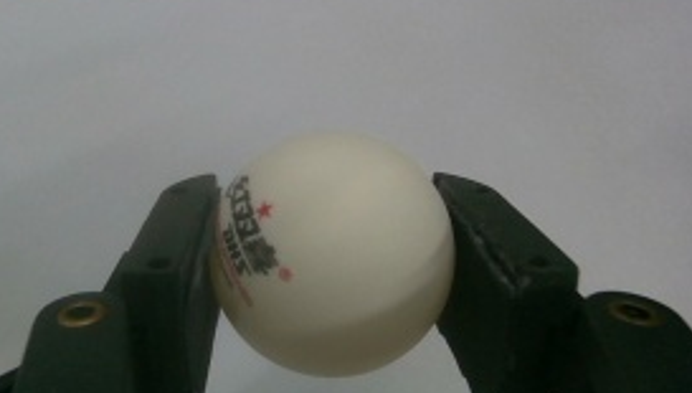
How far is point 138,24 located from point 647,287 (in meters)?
0.273

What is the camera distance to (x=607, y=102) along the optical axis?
0.350 m

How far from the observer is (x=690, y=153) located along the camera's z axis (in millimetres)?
353

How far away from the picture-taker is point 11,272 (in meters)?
0.174

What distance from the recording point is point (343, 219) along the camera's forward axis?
69 mm

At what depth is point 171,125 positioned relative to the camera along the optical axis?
0.748ft

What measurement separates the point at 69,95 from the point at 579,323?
8.42 inches

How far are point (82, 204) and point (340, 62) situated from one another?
0.150 metres

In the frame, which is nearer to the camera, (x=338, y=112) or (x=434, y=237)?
(x=434, y=237)

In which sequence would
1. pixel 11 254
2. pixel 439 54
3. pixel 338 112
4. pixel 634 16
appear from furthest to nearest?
pixel 634 16, pixel 439 54, pixel 338 112, pixel 11 254

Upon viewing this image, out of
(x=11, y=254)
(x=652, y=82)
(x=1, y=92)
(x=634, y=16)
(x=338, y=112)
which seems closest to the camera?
(x=11, y=254)

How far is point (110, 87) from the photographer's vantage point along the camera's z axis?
8.88 inches

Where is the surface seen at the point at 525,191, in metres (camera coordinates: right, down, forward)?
(0.087, -0.003, 0.286)

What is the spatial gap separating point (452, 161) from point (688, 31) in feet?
0.884

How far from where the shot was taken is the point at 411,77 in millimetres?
300

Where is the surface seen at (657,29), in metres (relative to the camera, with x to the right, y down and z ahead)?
(0.219, -0.119, 0.419)

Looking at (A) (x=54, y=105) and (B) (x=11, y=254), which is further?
(A) (x=54, y=105)

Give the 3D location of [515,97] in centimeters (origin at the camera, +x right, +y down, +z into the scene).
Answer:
(9.3, -5.6, 32.2)

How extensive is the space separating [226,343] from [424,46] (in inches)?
8.00

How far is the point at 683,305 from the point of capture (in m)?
0.286

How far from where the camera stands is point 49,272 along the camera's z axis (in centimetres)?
17.9
